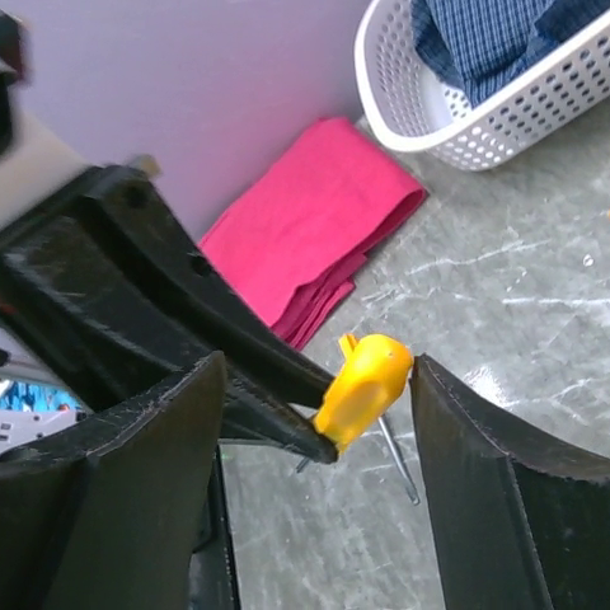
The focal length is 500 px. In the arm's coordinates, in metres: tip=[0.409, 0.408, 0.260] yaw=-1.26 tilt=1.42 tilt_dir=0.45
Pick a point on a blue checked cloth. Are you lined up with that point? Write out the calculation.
Blue checked cloth: pixel (478, 45)
Where the gripper would land if it went straight down: (596, 468)
Gap right in the picture ≈ 0.006 m (measured parallel to the ground, though from here the point appears left of the landing spot)
Gap up in the picture ≈ 0.334 m
Picture right, in the arm's axes = (cos(yaw), sin(yaw)) = (cos(-1.26), sin(-1.26)) = (0.306, -0.952)
Picture up, in the arm's axes = (-sin(yaw), cos(yaw)) = (0.952, 0.306)
Move = gap right × picture right + gap up × picture up = 0.006 × (0.306, -0.952) + 0.334 × (0.952, 0.306) = (0.320, 0.096) m
Target = tip + move = (0.409, 0.408) + (0.320, 0.096) = (0.729, 0.504) m
Length of the move = √(0.320² + 0.096²) = 0.334 m
Lined up (within 0.02 m)? 0.334 ≥ 0.02, so no
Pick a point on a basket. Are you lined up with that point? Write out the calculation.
Basket: pixel (416, 113)
Where the gripper would land if it went straight down: (596, 468)
Gap right in the picture ≈ -0.076 m
Gap up in the picture ≈ 0.335 m
Picture right, in the arm's axes = (cos(yaw), sin(yaw)) = (cos(-1.26), sin(-1.26)) = (0.306, -0.952)
Picture up, in the arm's axes = (-sin(yaw), cos(yaw)) = (0.952, 0.306)
Move = gap right × picture right + gap up × picture up = -0.076 × (0.306, -0.952) + 0.335 × (0.952, 0.306) = (0.296, 0.175) m
Target = tip + move = (0.409, 0.408) + (0.296, 0.175) = (0.705, 0.583) m
Length of the move = √(0.296² + 0.175²) = 0.344 m
Lined up (within 0.02 m)? 0.344 ≥ 0.02, so no
